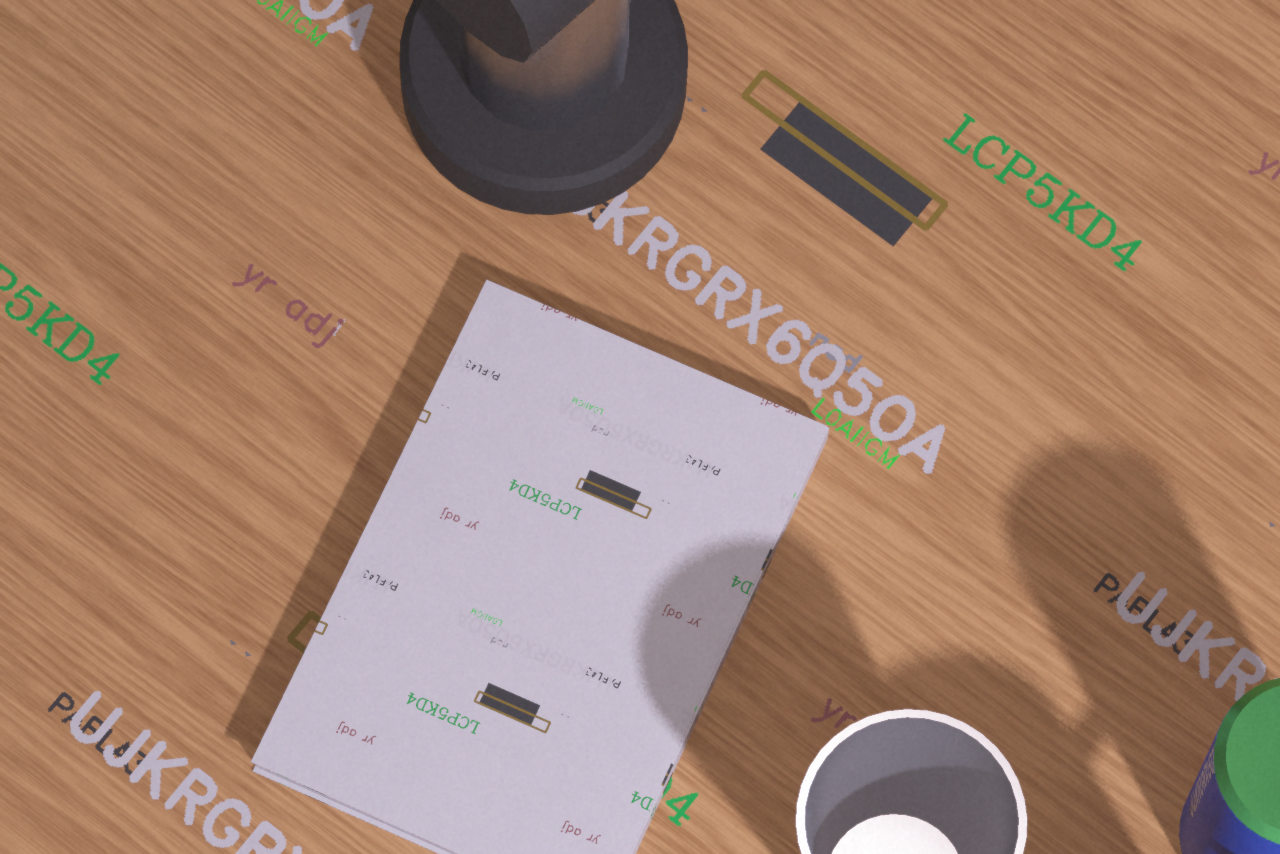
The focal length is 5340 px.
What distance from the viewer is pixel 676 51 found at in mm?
2156

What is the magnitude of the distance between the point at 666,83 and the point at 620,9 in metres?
0.084

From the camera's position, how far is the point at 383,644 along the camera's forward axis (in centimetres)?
209.7

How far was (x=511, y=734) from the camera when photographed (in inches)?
82.12

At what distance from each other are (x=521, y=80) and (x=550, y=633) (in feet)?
0.713

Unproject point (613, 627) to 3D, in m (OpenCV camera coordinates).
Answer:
(-0.010, 0.079, 2.100)

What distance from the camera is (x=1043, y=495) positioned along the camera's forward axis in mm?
2136

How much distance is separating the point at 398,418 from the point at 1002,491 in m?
0.244

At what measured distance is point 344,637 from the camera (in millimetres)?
2097

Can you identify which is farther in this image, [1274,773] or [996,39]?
[996,39]

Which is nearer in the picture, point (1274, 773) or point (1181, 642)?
point (1274, 773)

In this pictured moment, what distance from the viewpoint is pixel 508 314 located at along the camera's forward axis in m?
2.141

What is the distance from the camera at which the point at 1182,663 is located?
2.115 m

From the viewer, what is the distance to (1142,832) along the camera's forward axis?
2093 millimetres

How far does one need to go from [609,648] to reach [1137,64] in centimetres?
33.5

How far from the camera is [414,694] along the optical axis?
209.0 cm

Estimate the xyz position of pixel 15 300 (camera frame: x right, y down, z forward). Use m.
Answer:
(-0.252, -0.051, 2.155)

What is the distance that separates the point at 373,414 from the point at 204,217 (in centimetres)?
10.9

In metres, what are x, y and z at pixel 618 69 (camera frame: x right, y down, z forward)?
(-0.009, -0.143, 2.131)

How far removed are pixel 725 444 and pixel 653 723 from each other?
0.118m

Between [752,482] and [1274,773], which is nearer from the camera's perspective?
[1274,773]
